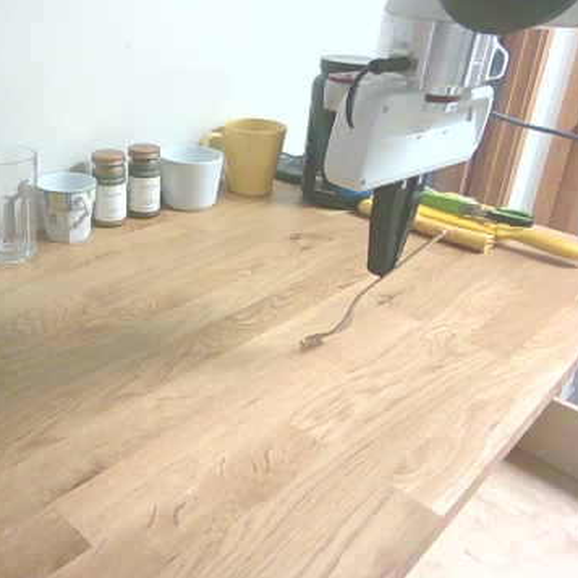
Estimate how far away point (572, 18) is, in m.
0.39
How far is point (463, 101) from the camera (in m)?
0.54
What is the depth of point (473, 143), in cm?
58.5
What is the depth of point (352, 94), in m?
0.46
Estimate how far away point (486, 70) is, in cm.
50.1
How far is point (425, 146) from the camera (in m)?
0.53
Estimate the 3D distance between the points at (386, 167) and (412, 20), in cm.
11.1
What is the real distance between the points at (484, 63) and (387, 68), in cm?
8.3
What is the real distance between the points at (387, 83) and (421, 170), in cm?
10.6
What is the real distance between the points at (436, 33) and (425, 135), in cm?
8.5
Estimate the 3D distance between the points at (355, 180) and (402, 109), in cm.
6.5
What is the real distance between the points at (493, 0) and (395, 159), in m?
0.16
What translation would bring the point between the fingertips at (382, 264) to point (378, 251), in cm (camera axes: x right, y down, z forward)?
-0.8, -1.2, -1.2
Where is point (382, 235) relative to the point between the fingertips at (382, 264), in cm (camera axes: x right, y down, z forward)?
-0.7, -2.7, -2.4
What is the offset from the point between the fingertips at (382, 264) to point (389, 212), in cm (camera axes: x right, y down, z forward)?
-0.6, -4.6, -3.9
